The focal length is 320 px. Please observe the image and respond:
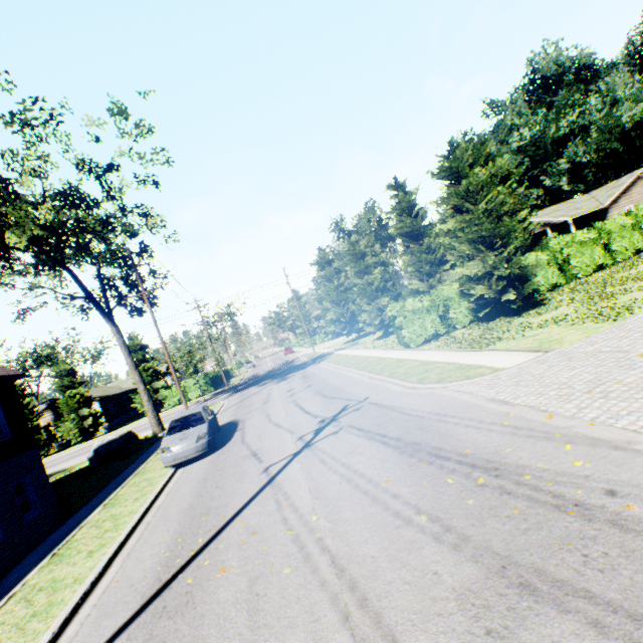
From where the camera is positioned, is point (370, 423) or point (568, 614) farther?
point (370, 423)

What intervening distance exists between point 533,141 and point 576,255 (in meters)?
45.9

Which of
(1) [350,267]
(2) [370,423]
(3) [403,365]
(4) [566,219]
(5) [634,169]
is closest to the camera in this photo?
(2) [370,423]

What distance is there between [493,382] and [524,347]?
3.28m

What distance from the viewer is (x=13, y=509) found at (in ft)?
40.8

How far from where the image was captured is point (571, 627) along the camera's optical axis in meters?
2.69

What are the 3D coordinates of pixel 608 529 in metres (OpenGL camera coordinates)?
(3.04, -2.21, -3.41)

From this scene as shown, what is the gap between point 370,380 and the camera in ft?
48.6

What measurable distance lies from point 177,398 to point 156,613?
38.4 metres

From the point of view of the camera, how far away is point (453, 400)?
337 inches

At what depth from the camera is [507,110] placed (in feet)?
211

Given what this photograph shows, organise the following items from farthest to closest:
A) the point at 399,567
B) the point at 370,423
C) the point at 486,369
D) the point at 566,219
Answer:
the point at 566,219
the point at 486,369
the point at 370,423
the point at 399,567

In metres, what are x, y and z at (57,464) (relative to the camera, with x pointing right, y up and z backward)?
(-22.16, -12.03, -27.02)

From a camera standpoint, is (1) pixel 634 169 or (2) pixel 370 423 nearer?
(2) pixel 370 423

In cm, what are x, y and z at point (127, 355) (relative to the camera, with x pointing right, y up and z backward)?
(-1400, -242, -2316)

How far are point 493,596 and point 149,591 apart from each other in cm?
536

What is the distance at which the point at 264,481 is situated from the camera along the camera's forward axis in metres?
7.94

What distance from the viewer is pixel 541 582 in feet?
10.3

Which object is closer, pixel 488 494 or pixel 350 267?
pixel 488 494

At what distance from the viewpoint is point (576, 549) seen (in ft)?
10.9

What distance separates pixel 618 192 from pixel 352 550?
147ft

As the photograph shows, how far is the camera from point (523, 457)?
16.7ft

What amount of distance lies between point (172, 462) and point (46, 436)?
38584 mm
